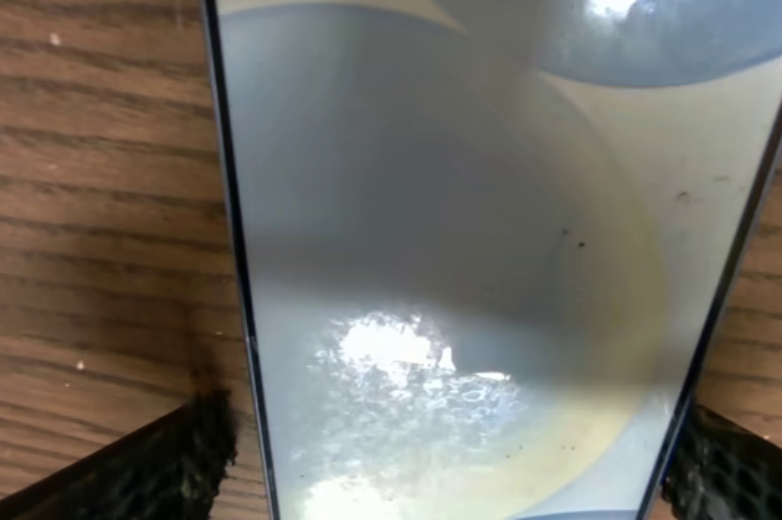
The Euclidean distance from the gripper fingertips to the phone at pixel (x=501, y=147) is 57 mm.
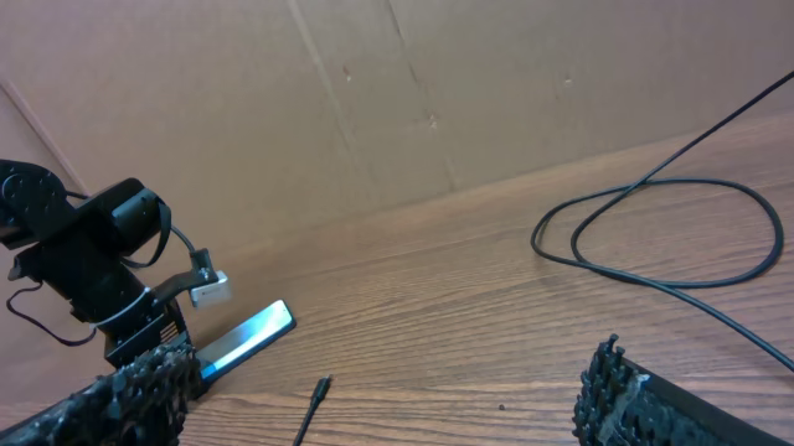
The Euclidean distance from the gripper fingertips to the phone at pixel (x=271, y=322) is 441 mm.
